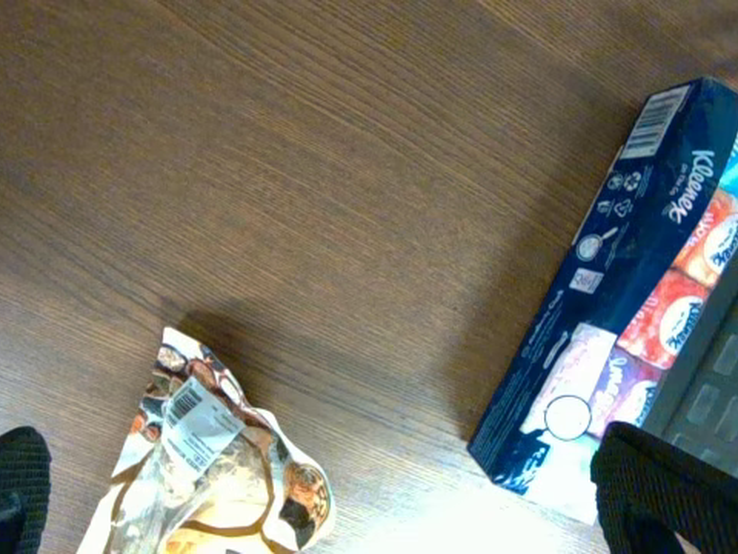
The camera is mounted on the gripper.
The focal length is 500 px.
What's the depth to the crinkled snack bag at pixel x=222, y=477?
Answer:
The crinkled snack bag at pixel x=222, y=477 sits about 26.6 centimetres away.
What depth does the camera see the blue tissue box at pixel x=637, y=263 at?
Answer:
The blue tissue box at pixel x=637, y=263 sits about 29.2 centimetres away.
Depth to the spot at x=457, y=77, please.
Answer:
Roughly 31.6 centimetres.
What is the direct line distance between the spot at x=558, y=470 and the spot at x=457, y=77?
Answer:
Close to 24.6 centimetres.
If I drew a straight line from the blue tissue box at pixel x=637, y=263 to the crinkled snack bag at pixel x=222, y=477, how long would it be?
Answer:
Looks like 26.2 centimetres.
